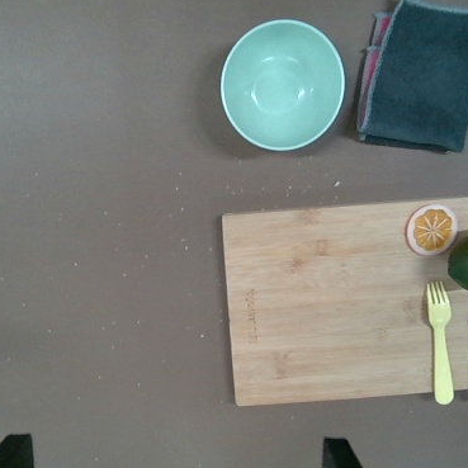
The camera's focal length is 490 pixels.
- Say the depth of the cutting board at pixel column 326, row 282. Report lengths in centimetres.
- 56.4 cm.
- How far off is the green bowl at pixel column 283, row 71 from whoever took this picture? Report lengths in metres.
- 0.506 m.
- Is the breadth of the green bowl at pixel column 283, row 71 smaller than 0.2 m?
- Yes.
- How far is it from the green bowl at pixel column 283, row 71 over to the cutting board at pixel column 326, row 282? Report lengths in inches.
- 9.2 in.
